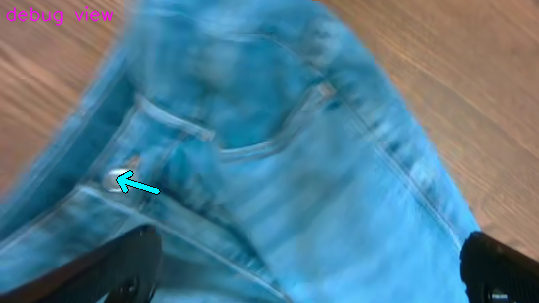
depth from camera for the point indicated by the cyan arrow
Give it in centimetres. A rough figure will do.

The depth is 23 centimeters.

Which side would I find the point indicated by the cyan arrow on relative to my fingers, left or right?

Easy: left.

